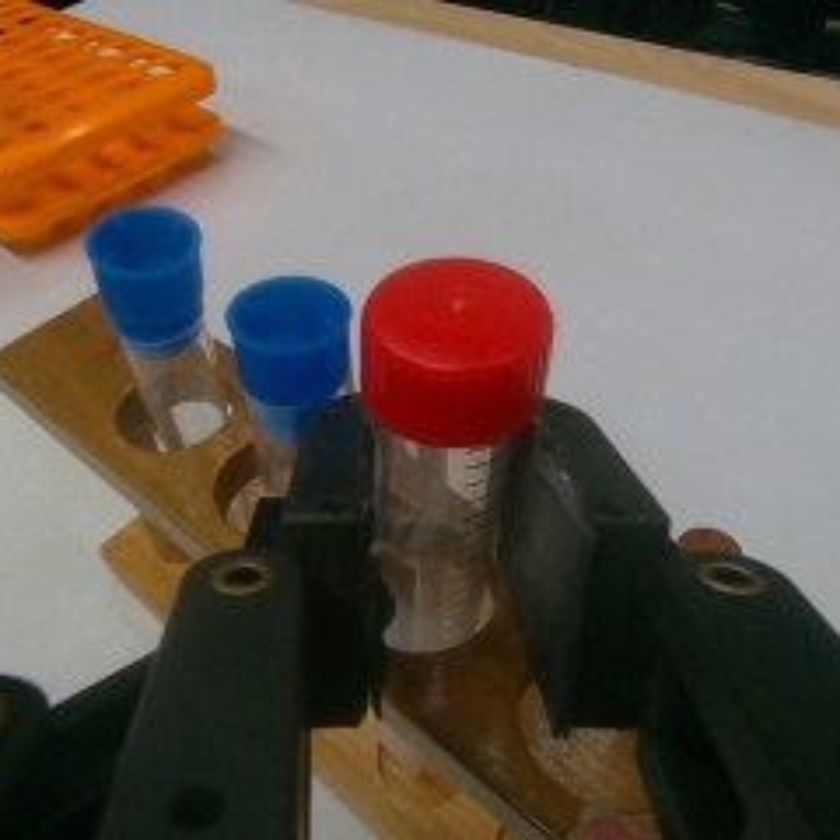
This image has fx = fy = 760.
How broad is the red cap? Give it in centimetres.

1.7 cm

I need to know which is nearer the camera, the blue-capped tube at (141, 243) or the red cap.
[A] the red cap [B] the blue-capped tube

A

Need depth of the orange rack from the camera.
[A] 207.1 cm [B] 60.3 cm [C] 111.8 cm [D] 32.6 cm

D

